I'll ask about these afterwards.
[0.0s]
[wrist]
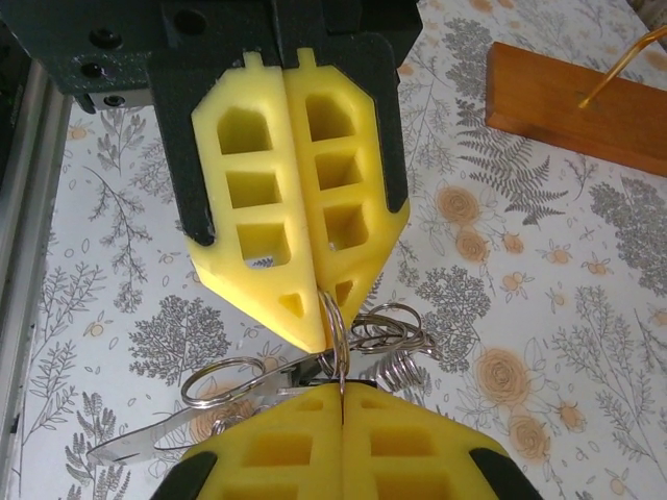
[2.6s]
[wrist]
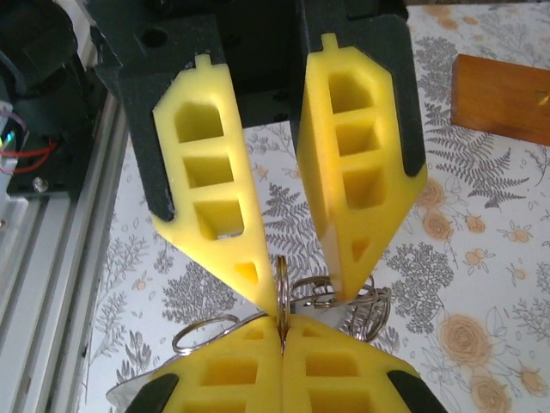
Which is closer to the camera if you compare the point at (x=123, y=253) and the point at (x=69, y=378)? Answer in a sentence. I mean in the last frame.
The point at (x=69, y=378) is closer to the camera.
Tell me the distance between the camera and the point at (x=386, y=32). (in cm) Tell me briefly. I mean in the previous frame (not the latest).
Estimated at 12 centimeters.
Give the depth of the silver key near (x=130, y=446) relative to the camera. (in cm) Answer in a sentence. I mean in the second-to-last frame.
It's about 23 centimeters away.
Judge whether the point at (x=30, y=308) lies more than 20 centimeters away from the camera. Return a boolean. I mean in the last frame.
true
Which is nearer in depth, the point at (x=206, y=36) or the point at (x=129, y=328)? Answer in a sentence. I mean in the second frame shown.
The point at (x=206, y=36) is nearer.
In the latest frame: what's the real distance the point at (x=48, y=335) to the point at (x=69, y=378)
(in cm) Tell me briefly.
Around 4 centimeters.
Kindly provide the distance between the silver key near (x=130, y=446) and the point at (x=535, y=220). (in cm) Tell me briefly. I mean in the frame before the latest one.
roughly 36 centimeters
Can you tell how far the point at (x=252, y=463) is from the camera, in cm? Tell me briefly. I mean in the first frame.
Roughly 7 centimeters from the viewpoint.
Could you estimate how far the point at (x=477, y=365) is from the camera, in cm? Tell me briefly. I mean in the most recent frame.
27 centimeters, roughly.
